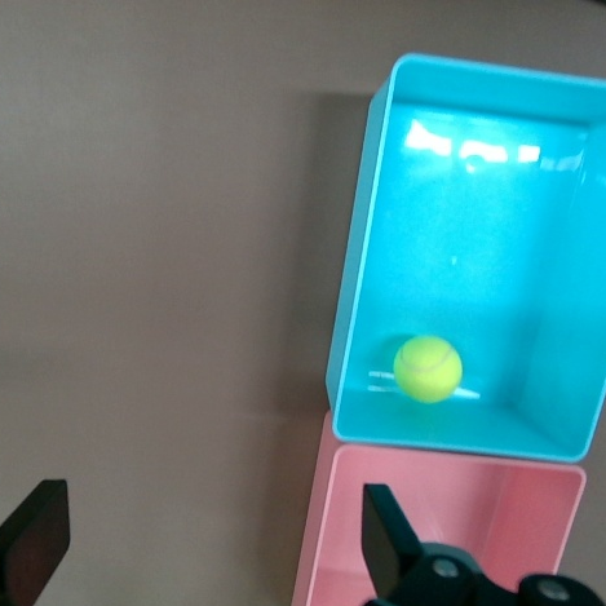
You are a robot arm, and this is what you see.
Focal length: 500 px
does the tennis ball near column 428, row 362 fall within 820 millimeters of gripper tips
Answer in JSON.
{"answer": true}
